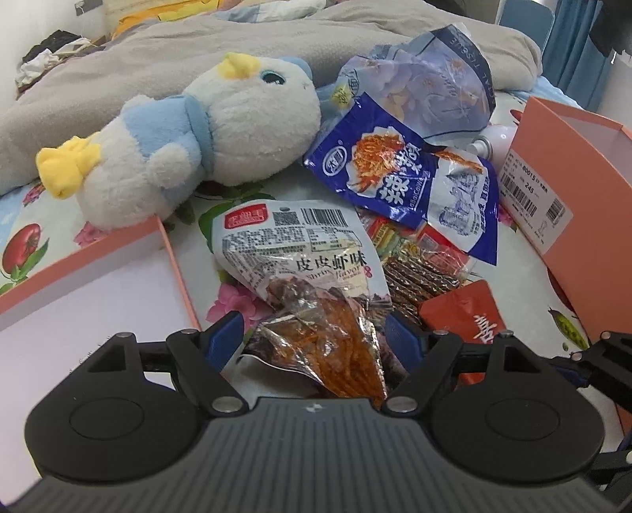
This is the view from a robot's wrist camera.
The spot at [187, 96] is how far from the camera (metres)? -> I'd say 0.199 metres.
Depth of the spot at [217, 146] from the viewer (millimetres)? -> 200 millimetres or so.
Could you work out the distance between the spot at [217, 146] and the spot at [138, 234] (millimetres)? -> About 86 millimetres, straight-line.
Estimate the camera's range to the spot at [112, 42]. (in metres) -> Roughly 0.610 metres.
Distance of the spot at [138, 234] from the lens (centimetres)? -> The camera is 18.6 centimetres from the spot at [138, 234].
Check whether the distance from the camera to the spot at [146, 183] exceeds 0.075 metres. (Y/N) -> Y
